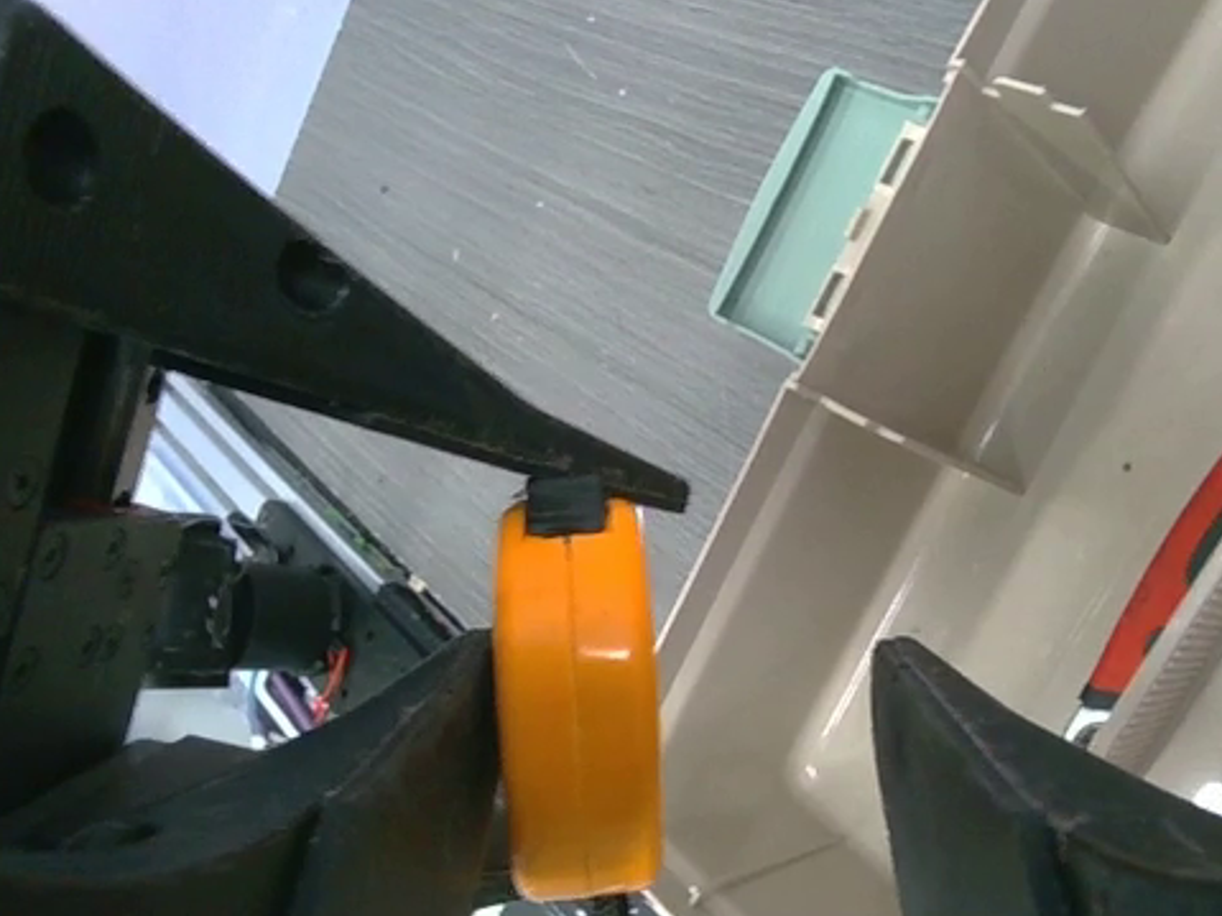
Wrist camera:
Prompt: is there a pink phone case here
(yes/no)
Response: No

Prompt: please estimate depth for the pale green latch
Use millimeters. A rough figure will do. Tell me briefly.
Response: The pale green latch lies at roughly 323 mm from the camera.

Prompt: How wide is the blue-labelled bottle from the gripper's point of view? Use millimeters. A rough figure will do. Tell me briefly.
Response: I don't see a blue-labelled bottle.

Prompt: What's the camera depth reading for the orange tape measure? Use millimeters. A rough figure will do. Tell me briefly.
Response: Along the camera's viewing axis, the orange tape measure is 125 mm out.

